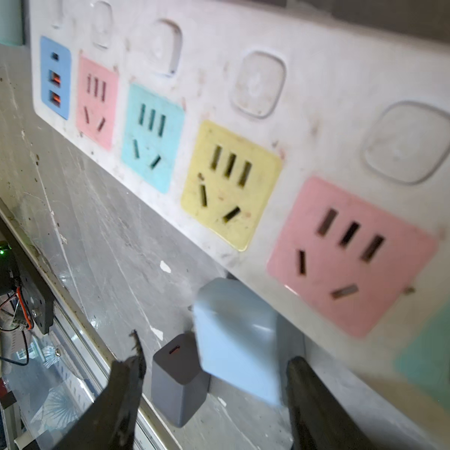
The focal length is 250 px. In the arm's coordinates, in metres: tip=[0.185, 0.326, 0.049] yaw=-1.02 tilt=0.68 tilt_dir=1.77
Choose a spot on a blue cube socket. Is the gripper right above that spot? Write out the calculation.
Blue cube socket: pixel (155, 117)
Going straight down, the gripper lands at: (229, 351)
Gap right in the image ≈ -0.035 m
Gap up in the image ≈ 0.087 m
Image right, in the arm's axes = (cos(yaw), sin(yaw)) = (cos(-1.02), sin(-1.02)) = (0.523, -0.852)
Image up, in the arm's axes = (-sin(yaw), cos(yaw)) = (0.852, 0.523)
Move = gap right · image right + gap up · image up = -0.035 · (0.523, -0.852) + 0.087 · (0.852, 0.523) = (0.056, 0.075) m
Goal = tip + move = (0.185, 0.326) + (0.056, 0.075) = (0.241, 0.401) m
Length of the move = √(0.056² + 0.075²) = 0.094 m
Lined up (within 0.02 m)? 0.094 ≥ 0.02, so no
